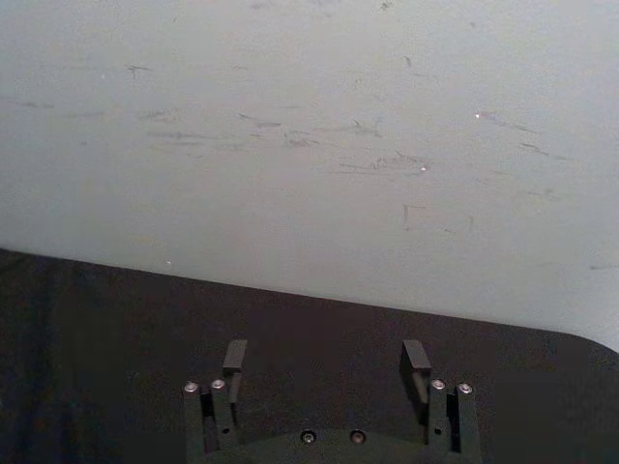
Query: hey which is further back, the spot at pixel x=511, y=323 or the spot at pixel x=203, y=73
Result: The spot at pixel x=511, y=323
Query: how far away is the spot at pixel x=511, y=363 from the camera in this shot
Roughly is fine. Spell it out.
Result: Fourteen inches
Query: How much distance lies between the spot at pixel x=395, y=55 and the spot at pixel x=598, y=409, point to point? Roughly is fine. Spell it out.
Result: Thirteen inches
